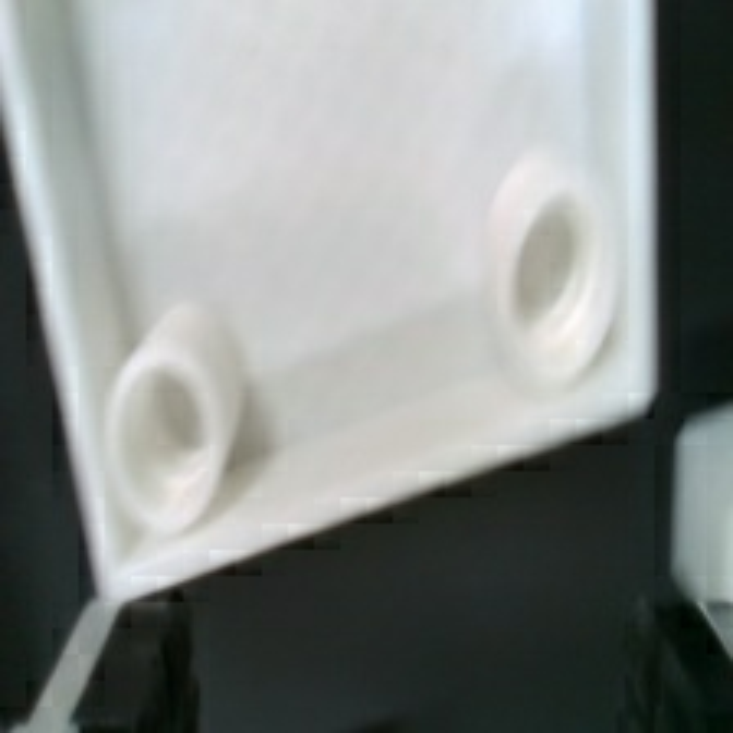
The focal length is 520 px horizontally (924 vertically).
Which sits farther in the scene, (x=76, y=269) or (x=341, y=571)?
(x=341, y=571)

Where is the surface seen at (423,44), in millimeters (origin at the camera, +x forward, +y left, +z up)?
(156, -16, 54)

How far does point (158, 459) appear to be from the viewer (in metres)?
0.162

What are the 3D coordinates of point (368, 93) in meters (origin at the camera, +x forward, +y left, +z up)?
(0.158, 0.001, 0.046)

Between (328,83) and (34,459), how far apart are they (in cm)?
12.4

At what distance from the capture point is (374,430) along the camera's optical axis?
6.72 inches

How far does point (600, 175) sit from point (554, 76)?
2.2 centimetres

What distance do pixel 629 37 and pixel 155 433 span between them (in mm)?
156

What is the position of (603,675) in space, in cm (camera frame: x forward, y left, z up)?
(20.1, -9.0, -6.9)

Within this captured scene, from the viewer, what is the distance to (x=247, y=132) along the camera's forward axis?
0.159 metres

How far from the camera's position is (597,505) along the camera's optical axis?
18.8 centimetres

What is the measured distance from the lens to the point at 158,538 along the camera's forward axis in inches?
6.10

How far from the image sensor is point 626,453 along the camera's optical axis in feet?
0.606

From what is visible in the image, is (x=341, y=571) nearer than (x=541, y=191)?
No

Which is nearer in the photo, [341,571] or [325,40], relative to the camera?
[325,40]

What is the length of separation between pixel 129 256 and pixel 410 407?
0.095 metres

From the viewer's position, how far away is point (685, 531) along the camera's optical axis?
0.625 ft

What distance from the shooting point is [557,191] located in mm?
142

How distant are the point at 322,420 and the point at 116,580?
0.221ft

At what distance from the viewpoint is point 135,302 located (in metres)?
0.168
